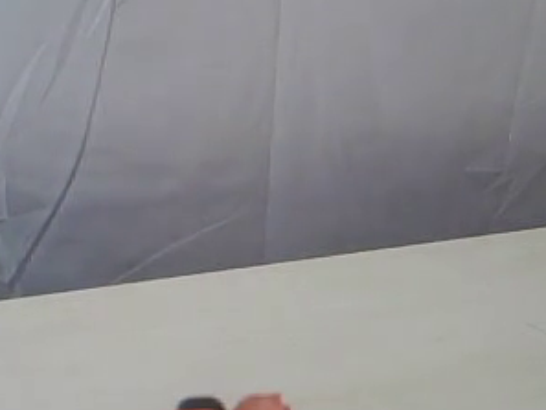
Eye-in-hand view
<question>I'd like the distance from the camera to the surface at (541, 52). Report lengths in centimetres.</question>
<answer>87.3 cm.</answer>
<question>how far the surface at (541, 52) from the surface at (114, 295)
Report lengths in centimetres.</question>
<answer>46.7 cm.</answer>
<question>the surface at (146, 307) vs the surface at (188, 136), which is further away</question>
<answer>The surface at (188, 136).</answer>
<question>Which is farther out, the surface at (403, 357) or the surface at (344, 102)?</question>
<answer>The surface at (344, 102).</answer>
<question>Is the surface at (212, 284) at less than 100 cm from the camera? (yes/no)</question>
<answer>Yes.</answer>
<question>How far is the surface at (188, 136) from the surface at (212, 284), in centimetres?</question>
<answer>15.8 cm.</answer>
